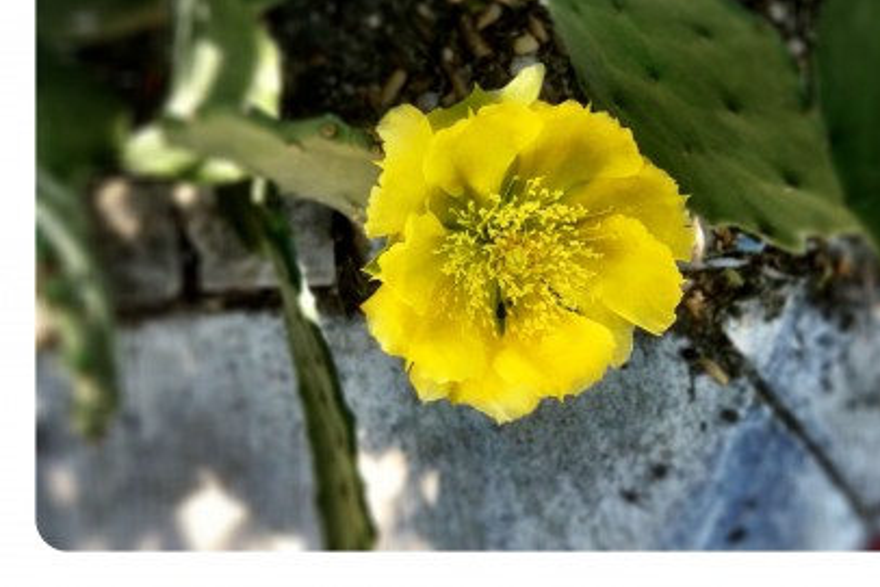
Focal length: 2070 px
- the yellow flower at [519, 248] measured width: 8.0 cm
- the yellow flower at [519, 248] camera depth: 47.2 cm
